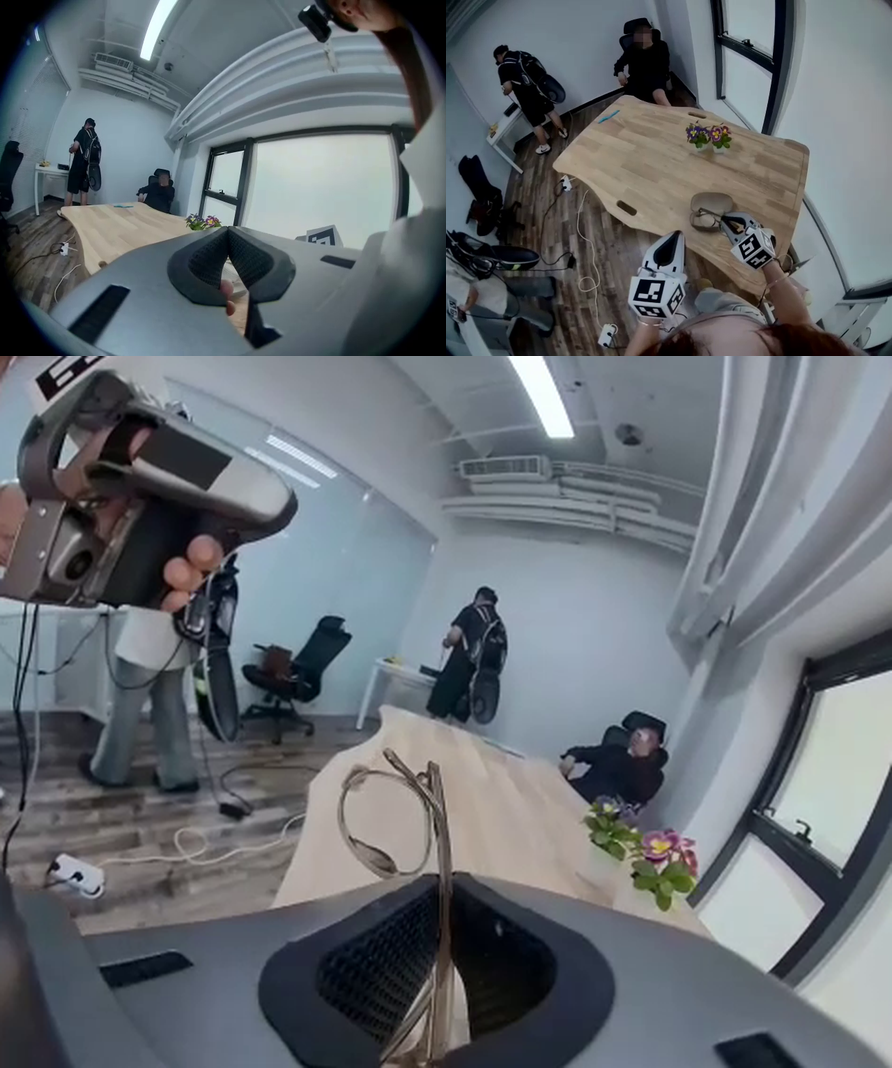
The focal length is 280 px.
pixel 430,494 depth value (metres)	2.90
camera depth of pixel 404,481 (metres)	2.60
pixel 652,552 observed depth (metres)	2.18
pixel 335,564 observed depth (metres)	2.54
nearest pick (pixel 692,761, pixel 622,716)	pixel 692,761
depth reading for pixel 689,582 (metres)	1.34
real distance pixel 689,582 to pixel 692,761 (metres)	1.18
